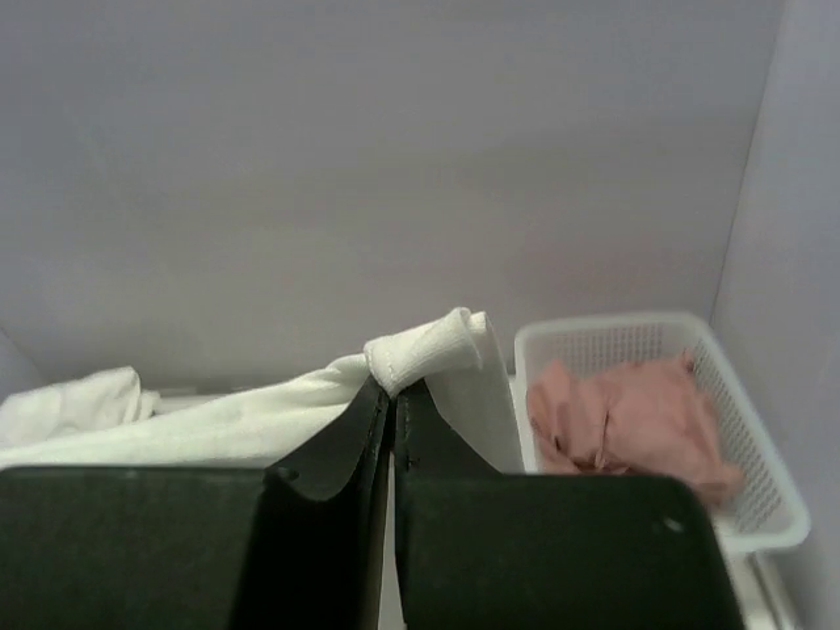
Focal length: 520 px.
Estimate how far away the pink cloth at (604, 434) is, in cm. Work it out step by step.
True size ~ 21.6 cm
Endpoints: (537, 439), (717, 427)
Size in pixels = sqrt((717 - 537)**2 + (439 - 427)**2) = 180 px
Depth = focal length * true size / size in pixels = 520 * 21.6 / 180 = 62.4 cm
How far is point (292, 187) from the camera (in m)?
0.684
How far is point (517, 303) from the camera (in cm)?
77.6
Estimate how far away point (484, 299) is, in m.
0.776
